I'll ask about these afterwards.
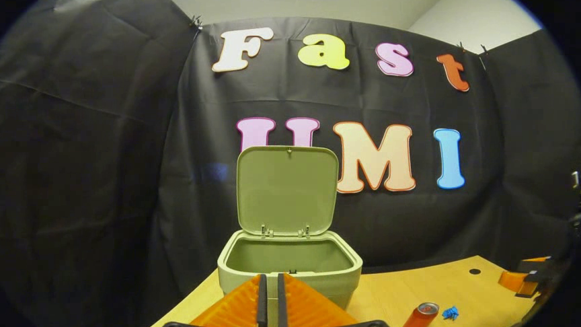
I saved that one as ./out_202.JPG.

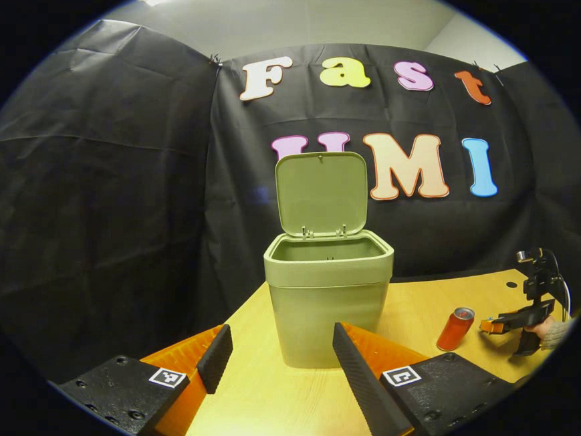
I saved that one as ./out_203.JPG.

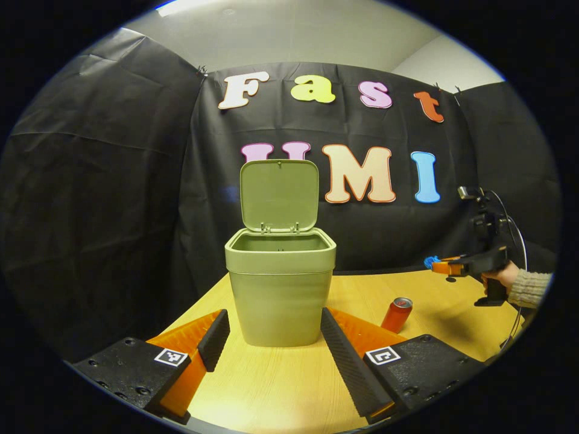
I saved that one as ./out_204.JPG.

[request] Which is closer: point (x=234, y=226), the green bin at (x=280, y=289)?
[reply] The green bin at (x=280, y=289) is closer.
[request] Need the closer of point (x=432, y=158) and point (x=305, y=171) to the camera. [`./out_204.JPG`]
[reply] Closer: point (x=305, y=171)
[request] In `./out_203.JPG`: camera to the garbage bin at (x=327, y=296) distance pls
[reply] It's about 0.28 meters away.
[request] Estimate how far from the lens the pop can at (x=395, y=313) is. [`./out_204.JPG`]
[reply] 0.34 meters from the camera.
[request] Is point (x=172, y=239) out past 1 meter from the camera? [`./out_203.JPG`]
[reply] no
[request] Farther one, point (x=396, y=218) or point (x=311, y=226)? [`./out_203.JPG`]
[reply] point (x=396, y=218)
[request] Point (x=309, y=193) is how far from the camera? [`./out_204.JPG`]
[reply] About 0.45 meters from the camera.
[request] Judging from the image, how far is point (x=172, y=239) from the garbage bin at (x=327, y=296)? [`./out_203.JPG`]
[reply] That's roughly 0.64 meters.
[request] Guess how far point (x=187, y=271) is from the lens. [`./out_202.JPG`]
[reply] Looks like 0.75 meters.
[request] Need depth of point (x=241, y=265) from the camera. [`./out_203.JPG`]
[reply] Estimated at 0.94 meters.
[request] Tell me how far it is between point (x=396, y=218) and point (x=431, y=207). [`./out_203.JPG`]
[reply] Best guess: 0.16 meters.
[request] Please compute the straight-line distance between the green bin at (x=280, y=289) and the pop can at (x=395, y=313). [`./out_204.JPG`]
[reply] Somewhere around 0.30 meters.
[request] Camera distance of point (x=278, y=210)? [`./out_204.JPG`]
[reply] About 0.45 meters.
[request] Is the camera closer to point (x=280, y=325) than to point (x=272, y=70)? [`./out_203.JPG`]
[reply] yes
